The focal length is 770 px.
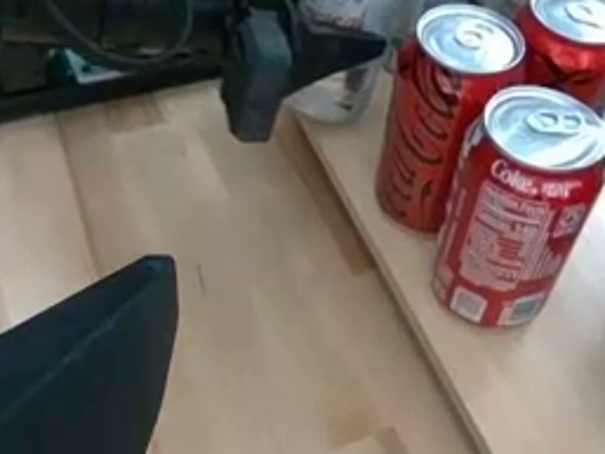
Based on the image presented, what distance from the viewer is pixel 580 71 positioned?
0.380m

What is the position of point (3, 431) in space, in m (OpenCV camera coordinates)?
(-0.025, 0.017, 0.067)

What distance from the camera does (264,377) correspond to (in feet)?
1.426

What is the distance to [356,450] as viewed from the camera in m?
0.411

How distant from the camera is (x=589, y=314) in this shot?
1.371 ft

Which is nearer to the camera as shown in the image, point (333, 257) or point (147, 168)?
point (333, 257)

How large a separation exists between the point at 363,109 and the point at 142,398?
1.365 feet

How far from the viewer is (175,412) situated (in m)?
0.418

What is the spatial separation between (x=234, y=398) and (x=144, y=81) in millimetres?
256

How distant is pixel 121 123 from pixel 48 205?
85 mm

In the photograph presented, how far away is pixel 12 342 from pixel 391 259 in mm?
362

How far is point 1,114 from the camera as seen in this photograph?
536 mm

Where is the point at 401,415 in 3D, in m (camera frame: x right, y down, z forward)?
(0.055, 0.102, 0.424)

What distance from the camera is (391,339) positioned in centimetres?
45.4

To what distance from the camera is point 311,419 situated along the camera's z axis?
1.378 feet

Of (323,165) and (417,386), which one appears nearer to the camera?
(417,386)

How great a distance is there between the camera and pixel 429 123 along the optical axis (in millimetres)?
378

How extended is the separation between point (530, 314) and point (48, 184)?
315 mm

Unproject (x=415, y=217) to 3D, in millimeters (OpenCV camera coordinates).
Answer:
(64, -6, 431)

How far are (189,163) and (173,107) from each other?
0.194 feet

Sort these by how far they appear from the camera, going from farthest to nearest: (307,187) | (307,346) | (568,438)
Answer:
(307,187) → (307,346) → (568,438)

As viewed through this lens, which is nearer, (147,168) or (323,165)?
(323,165)

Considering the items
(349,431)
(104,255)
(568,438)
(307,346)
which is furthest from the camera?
(104,255)
